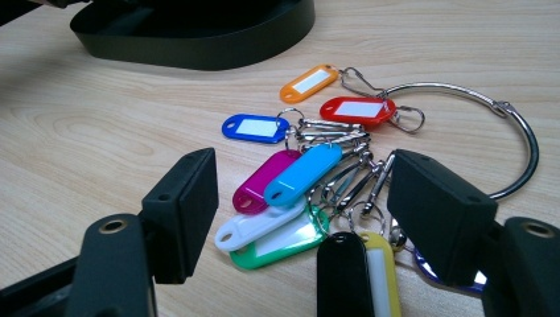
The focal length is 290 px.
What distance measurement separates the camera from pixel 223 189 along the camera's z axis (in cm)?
16.0

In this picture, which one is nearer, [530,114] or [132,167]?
[530,114]

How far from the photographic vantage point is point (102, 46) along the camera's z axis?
297 mm

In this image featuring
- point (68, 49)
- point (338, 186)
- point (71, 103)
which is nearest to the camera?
point (338, 186)

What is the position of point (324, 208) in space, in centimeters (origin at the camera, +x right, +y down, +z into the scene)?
(2.1, 2.3, 13.5)

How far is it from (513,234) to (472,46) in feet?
0.635

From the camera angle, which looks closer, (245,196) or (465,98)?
(245,196)

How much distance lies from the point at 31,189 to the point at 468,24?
0.342 meters

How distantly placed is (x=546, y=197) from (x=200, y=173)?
0.475ft

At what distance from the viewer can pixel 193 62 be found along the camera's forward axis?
0.251 meters

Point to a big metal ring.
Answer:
[522,132]

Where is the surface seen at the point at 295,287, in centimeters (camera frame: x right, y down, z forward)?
(0.7, 5.4, 11.9)

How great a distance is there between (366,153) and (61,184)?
0.195m

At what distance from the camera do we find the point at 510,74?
17.7 centimetres

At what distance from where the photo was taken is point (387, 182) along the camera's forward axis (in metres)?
0.139

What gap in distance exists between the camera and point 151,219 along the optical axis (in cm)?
6.8

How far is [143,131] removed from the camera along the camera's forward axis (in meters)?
0.211

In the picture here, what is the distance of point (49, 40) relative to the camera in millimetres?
387
